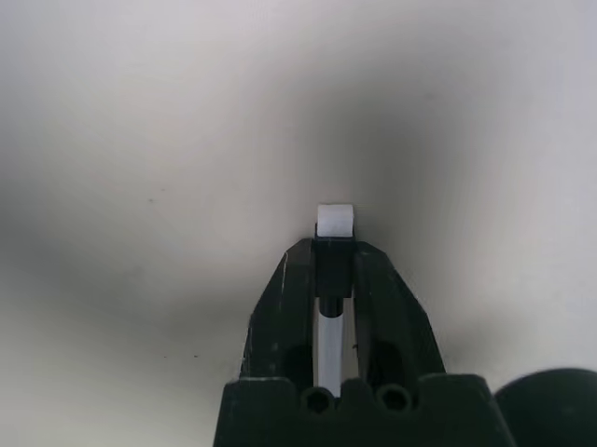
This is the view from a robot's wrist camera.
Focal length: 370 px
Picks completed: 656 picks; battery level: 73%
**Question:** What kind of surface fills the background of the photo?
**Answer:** A plain, pale surface

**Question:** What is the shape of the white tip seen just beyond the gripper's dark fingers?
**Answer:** Roughly square

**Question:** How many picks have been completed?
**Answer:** 656 picks

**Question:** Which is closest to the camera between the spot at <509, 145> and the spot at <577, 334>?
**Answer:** the spot at <509, 145>

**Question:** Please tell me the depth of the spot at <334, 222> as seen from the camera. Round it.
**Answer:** roughly 12 cm

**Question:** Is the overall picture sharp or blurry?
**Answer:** Blurry

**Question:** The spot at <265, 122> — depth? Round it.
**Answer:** roughly 10 cm

